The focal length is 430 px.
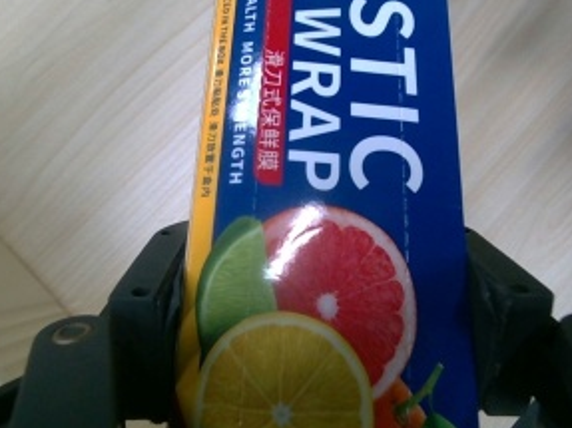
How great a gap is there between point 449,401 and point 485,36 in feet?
1.080

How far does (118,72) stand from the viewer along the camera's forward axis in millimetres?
302

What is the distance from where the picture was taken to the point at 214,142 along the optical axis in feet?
0.292

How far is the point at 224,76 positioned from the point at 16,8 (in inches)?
11.52

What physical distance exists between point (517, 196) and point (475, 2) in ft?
0.492

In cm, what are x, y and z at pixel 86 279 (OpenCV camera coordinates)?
(-13.7, 4.5, 28.9)

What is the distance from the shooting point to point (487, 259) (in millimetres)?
85

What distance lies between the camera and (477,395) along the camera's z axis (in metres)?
0.080

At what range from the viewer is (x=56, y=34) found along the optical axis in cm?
30.0

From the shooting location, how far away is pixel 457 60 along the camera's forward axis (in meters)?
0.330

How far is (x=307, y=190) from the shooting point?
0.087m

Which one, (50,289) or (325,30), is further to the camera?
(50,289)

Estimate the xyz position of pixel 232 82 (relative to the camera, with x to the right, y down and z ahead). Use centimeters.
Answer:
(-1.2, -2.8, 9.3)

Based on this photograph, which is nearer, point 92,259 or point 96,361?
point 96,361

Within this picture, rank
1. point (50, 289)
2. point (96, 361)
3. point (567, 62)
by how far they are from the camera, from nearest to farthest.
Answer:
point (96, 361)
point (50, 289)
point (567, 62)

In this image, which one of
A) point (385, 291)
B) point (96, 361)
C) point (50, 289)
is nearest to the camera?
point (96, 361)

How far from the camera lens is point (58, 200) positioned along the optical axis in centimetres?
29.1

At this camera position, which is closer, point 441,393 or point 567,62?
point 441,393

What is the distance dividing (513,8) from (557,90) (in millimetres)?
71

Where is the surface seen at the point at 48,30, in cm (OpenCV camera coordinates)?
(-16.7, -12.9, 29.9)

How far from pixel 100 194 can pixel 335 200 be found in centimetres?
25.0

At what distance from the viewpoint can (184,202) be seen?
30.1cm
